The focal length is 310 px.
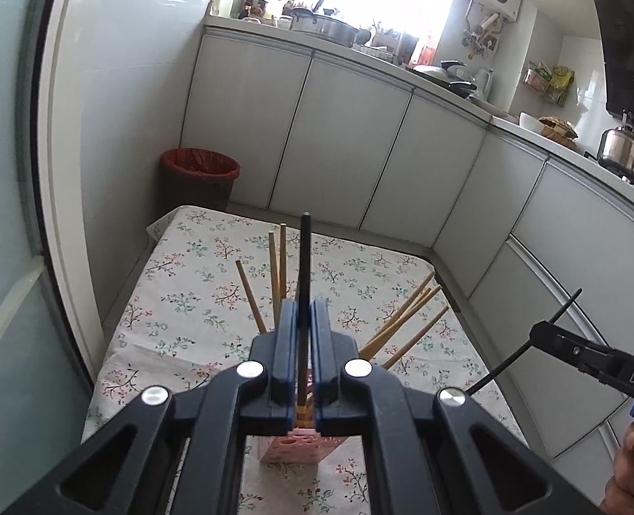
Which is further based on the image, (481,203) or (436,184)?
(436,184)

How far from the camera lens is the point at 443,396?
6.8 cm

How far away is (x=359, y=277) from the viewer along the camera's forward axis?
599 mm

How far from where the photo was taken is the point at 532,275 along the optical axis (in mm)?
818

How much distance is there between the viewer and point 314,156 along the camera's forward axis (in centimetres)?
109.7

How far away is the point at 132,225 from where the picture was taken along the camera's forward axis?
73.7cm

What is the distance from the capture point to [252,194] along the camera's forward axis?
1160mm

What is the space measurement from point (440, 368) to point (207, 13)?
117.2 centimetres

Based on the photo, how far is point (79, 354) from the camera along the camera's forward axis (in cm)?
29.4

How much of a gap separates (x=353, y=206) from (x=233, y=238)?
767mm

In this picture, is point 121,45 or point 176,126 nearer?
point 121,45

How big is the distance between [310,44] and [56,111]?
0.93 metres

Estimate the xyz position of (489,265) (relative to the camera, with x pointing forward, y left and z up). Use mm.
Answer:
(1032, -653, -41)

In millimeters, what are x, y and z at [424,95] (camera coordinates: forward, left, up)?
(993, -419, 605)

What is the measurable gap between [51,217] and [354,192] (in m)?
1.10

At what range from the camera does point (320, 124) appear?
1.03 meters

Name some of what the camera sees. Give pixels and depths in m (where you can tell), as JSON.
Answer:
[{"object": "table", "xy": [197, 267], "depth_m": 0.474}, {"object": "black chopstick", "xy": [304, 277]}, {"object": "pink holder", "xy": [289, 449], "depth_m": 0.246}]

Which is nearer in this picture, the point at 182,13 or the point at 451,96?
the point at 182,13
